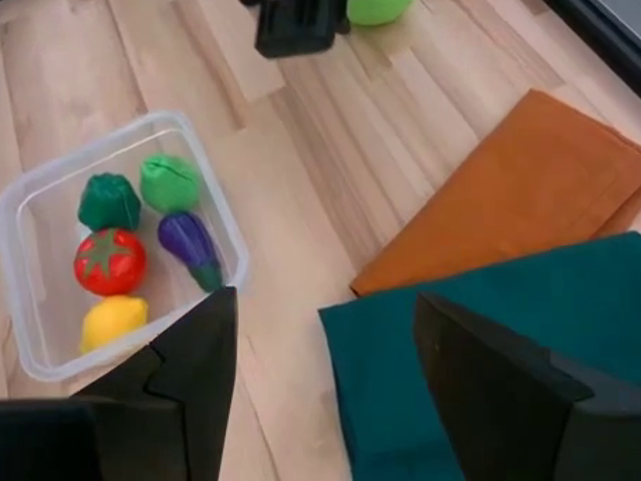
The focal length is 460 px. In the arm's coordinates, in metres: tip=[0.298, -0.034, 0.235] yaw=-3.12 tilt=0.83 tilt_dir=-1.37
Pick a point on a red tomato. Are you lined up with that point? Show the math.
Red tomato: pixel (110, 261)
Where the gripper would land if lowered straight down: (356, 402)
Offset right in the picture ≈ -0.174 m
Offset up in the picture ≈ 0.100 m
Picture right, in the arm's axes = (cos(yaw), sin(yaw)) = (cos(-3.12), sin(-3.12)) = (-1.000, -0.022)
Picture up, in the arm's axes = (-sin(yaw), cos(yaw)) = (0.022, -1.000)
Move = offset right × picture right + offset up × picture up = -0.174 × (-1.000, -0.022) + 0.100 × (0.022, -1.000) = (0.176, -0.096) m
New position = tip + move = (0.298, -0.034) + (0.176, -0.096) = (0.474, -0.130) m
Distance to move = √(0.176² + (-0.096)²) = 0.200 m
Lined up (within 0.02 m)? 0.200 ≥ 0.02, so no
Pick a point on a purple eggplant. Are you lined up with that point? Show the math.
Purple eggplant: pixel (190, 246)
Where the gripper would land if lowered straight down: (356, 402)
Offset right in the picture ≈ -0.119 m
Offset up in the picture ≈ 0.115 m
Picture right, in the arm's axes = (cos(yaw), sin(yaw)) = (cos(-3.12), sin(-3.12)) = (-1.000, -0.022)
Picture up, in the arm's axes = (-sin(yaw), cos(yaw)) = (0.022, -1.000)
Move = offset right × picture right + offset up × picture up = -0.119 × (-1.000, -0.022) + 0.115 × (0.022, -1.000) = (0.122, -0.112) m
New position = tip + move = (0.298, -0.034) + (0.122, -0.112) = (0.420, -0.146) m
Distance to move = √(0.122² + (-0.112)²) = 0.166 m
Lined up (within 0.02 m)? 0.166 ≥ 0.02, so no
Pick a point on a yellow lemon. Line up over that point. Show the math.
Yellow lemon: pixel (118, 321)
Where the gripper would land if lowered straight down: (356, 402)
Offset right in the picture ≈ -0.166 m
Offset up in the picture ≈ 0.057 m
Picture right, in the arm's axes = (cos(yaw), sin(yaw)) = (cos(-3.12), sin(-3.12)) = (-1.000, -0.022)
Picture up, in the arm's axes = (-sin(yaw), cos(yaw)) = (0.022, -1.000)
Move = offset right × picture right + offset up × picture up = -0.166 × (-1.000, -0.022) + 0.057 × (0.022, -1.000) = (0.167, -0.053) m
New position = tip + move = (0.298, -0.034) + (0.167, -0.053) = (0.465, -0.087) m
Distance to move = √(0.167² + (-0.053)²) = 0.175 m
Lined up already (within 0.02 m)? 0.175 ≥ 0.02, so no
